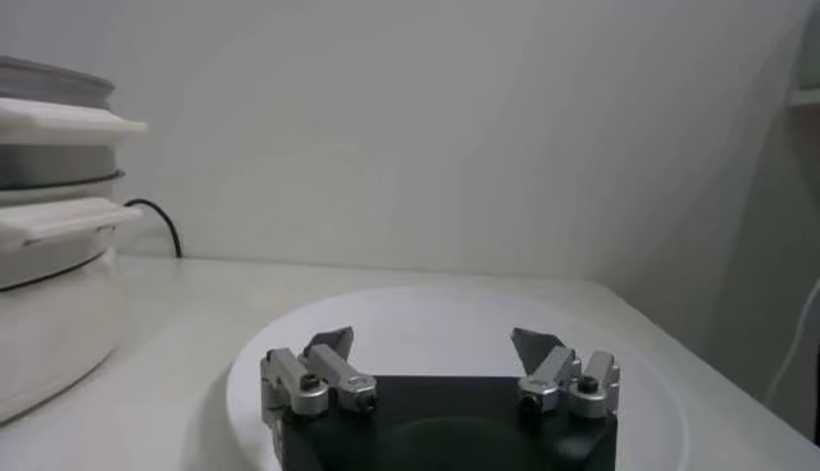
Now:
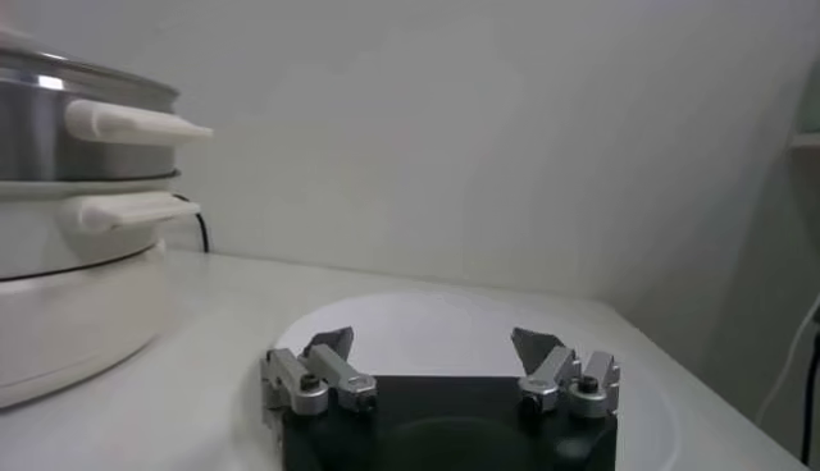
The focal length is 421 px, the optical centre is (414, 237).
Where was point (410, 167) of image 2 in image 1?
[389, 153]
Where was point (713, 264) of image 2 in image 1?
[712, 237]
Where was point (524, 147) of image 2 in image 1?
[509, 125]
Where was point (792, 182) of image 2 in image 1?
[793, 146]
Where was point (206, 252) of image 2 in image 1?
[178, 257]
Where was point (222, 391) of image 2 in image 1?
[180, 416]
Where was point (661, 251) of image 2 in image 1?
[658, 227]
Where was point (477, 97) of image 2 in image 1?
[455, 74]
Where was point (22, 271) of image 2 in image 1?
out of view
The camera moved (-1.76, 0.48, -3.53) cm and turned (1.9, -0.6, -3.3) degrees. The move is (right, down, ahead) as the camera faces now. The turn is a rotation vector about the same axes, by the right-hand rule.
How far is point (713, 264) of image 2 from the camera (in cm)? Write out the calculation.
Same point in image 1: (712, 237)
Lens distortion: small
Without the rotation = (712, 237) rotated by (-1.9, 0.6, 3.3) degrees = (718, 268)
Parallax in x = 718 − 713 = 5 px, too small to triangulate
Depth ≈ 65.4 cm
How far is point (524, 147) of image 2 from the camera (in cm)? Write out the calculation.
Same point in image 1: (509, 125)
Lens distortion: small
Without the rotation = (509, 125) rotated by (-1.9, 0.6, 3.3) degrees = (519, 145)
Parallax in x = 519 − 524 = -5 px, too small to triangulate
Depth ≈ 62.2 cm
